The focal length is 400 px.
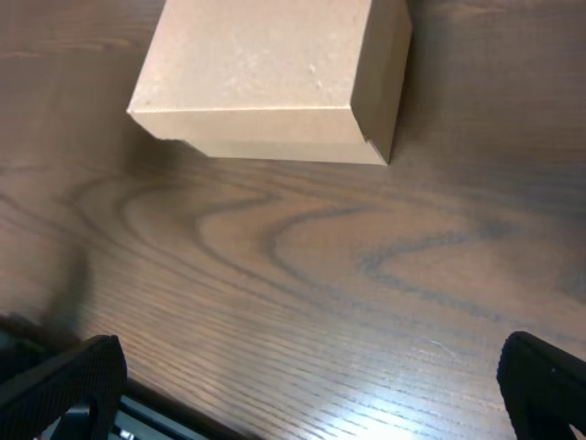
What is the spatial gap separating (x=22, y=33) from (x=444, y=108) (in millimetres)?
715

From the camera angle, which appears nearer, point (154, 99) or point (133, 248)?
point (154, 99)

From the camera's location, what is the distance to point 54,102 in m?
0.577

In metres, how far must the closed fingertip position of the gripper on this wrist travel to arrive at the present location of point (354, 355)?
0.218

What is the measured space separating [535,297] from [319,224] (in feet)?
0.552

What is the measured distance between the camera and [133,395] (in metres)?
0.380

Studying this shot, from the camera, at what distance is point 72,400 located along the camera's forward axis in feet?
0.258

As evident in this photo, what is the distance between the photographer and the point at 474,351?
0.262 metres

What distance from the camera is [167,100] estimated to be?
30.5cm

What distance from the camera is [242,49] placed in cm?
28.5

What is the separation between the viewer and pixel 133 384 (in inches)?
15.28

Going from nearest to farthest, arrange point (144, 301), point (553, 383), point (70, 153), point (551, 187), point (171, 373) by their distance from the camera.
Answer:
1. point (553, 383)
2. point (551, 187)
3. point (171, 373)
4. point (144, 301)
5. point (70, 153)

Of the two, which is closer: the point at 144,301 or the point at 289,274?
the point at 289,274

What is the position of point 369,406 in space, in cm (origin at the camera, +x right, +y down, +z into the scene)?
(5.6, 13.5, 28.4)

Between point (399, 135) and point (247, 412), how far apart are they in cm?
26.1

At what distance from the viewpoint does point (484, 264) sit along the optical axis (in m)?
0.272

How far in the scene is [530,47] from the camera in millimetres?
294

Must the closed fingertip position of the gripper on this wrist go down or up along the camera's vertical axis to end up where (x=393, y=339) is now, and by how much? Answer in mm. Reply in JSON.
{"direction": "down", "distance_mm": 53}

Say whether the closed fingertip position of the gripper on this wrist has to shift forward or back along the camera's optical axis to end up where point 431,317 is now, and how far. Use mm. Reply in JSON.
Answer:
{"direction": "forward", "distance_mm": 185}

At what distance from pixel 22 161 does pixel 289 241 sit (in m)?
0.459

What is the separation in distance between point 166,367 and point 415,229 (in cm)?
26.0

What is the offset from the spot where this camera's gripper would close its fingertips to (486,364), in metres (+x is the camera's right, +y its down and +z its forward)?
(0.125, 0.062, 0.162)

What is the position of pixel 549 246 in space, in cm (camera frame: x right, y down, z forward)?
(17.2, 1.8, 25.6)

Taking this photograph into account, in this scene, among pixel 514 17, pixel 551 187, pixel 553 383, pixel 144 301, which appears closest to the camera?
pixel 553 383

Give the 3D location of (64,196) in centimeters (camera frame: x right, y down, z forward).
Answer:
(-28.9, -3.0, 51.1)

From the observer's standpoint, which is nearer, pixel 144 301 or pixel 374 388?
pixel 374 388

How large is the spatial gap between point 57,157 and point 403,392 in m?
0.515
